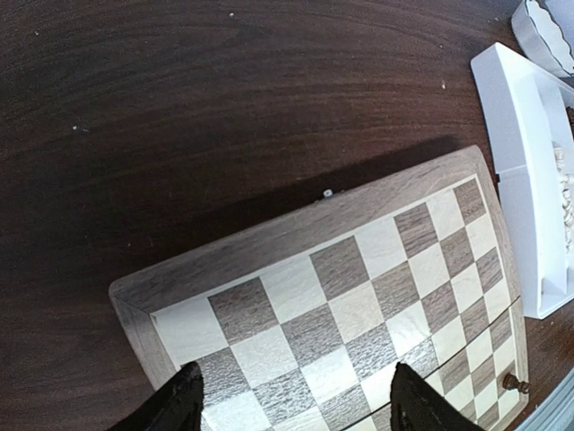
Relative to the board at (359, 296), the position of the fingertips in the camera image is lower.
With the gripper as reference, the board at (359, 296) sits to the right.
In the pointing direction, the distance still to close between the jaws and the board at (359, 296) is 8 cm.
